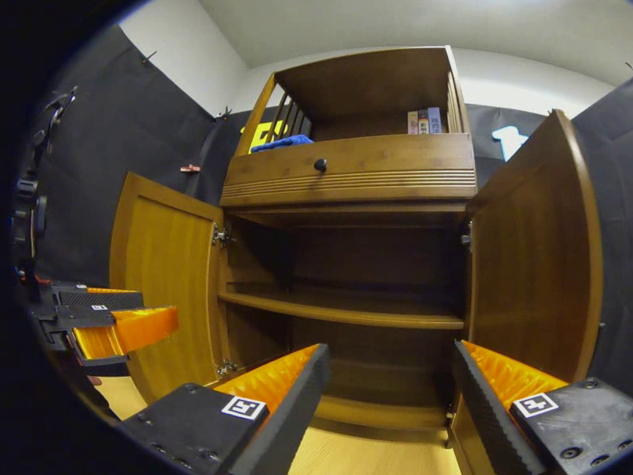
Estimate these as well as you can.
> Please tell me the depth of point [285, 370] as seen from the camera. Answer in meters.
0.116 m.
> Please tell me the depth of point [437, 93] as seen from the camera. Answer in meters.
0.686 m.
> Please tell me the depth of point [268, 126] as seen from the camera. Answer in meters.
1.183 m.
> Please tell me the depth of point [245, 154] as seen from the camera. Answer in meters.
0.575 m.
